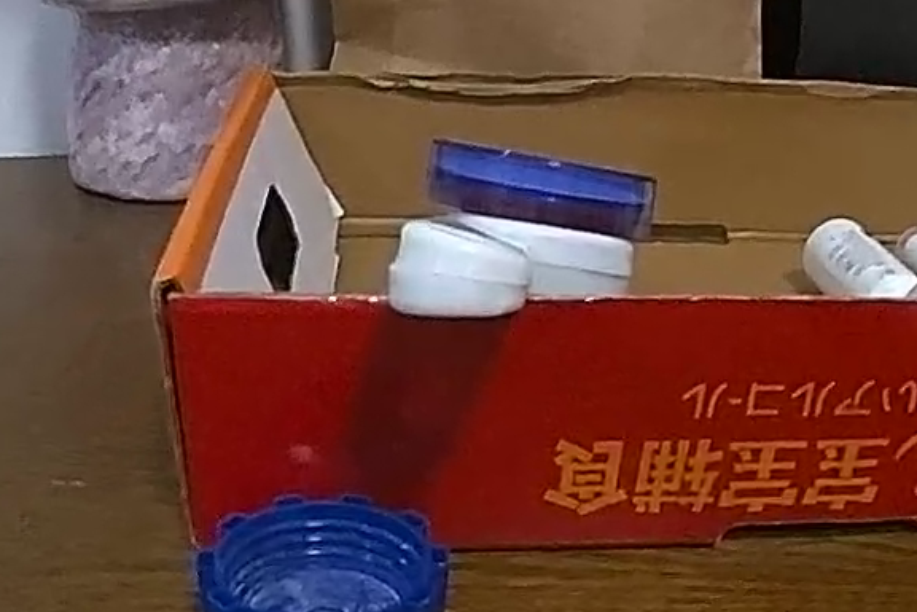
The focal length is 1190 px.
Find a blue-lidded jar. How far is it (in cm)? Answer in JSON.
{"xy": [542, 192], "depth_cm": 30.8}
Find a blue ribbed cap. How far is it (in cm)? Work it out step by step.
Pixel: (322, 593)
Endpoints: (196, 594), (448, 594)
Size in pixels = 448 - 196 = 252 px
True size ≈ 5.2 cm
Depth = focal length · true size / size in pixels = 1190 · 5.2 / 252 = 24.6 cm
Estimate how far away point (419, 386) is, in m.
0.26
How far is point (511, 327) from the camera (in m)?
0.26
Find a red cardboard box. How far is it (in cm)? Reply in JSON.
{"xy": [749, 423], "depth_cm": 26.5}
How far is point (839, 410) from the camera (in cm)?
26.3
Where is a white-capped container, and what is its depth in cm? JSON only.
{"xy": [457, 266], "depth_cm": 20.9}
